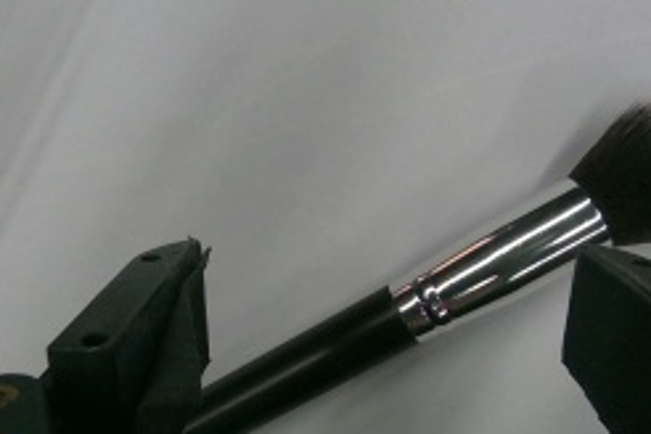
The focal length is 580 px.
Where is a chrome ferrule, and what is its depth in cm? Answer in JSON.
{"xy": [480, 279], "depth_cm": 13.6}
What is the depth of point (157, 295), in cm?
8.3
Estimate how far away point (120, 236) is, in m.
0.167
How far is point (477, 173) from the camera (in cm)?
15.1
